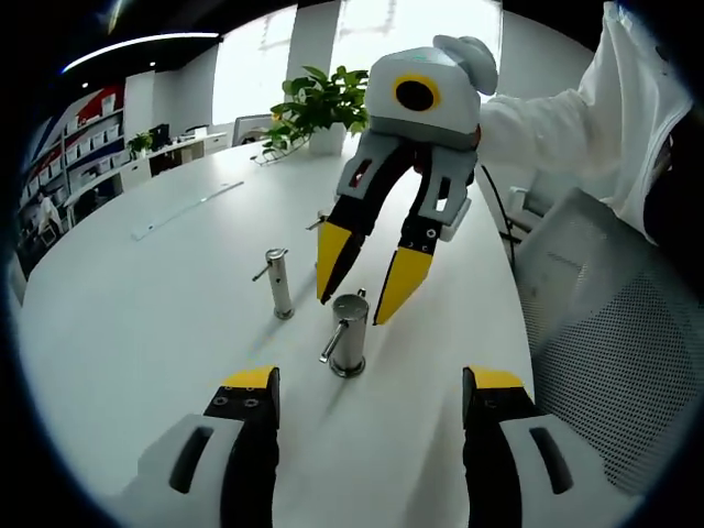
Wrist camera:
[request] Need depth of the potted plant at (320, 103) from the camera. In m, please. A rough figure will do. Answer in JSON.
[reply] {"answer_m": 0.65}
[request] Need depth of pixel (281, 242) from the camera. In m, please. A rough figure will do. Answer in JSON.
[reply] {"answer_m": 0.29}
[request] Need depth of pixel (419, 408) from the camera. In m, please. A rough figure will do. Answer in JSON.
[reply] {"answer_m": 0.14}
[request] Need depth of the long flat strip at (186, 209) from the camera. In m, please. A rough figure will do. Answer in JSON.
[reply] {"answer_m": 0.35}
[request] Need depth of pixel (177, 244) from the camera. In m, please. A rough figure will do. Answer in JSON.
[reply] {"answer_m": 0.25}
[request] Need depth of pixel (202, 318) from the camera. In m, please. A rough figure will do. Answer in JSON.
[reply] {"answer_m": 0.17}
